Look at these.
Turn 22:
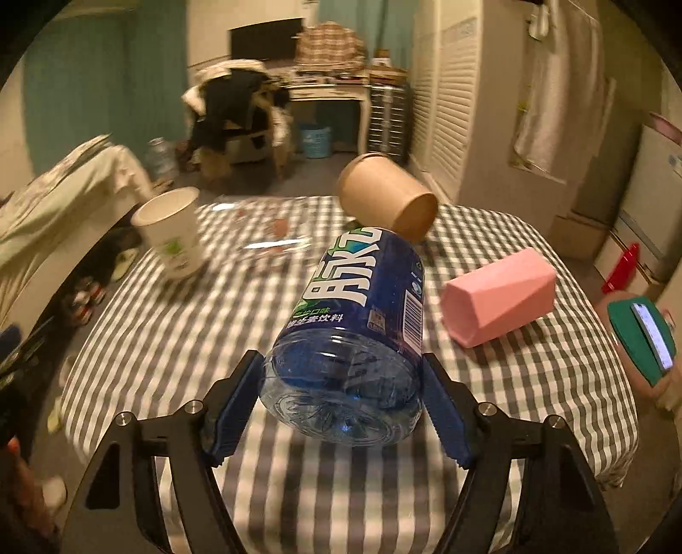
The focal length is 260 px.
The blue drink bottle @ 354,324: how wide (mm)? 57 millimetres
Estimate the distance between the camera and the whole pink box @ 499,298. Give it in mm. 163 millimetres
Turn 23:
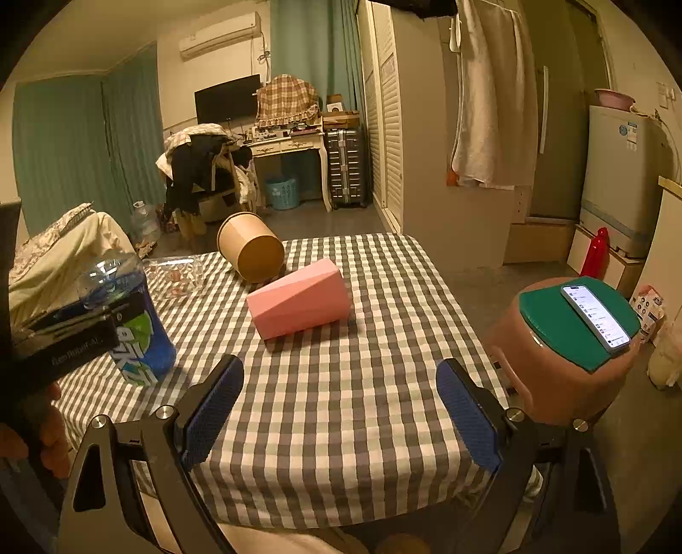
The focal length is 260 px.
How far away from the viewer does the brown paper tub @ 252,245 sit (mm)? 329 millimetres
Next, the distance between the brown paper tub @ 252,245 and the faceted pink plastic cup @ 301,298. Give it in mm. 131 millimetres
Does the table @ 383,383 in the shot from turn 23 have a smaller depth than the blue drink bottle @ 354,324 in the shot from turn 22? No
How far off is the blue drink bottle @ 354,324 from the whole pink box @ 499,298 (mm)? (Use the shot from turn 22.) 126 millimetres
